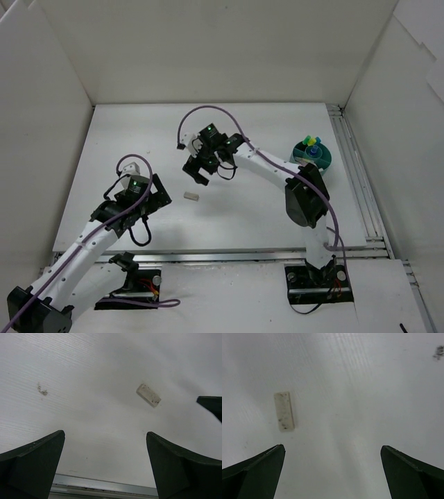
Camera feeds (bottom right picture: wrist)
**How far away along the pointing direction is the block located at [284, 410] from the gripper fingertips?**
82 millimeters from the fingertips.

**Is the target, the block located at [284, 410], left or right of where the fingers are?**
Left, as far as I can tell.

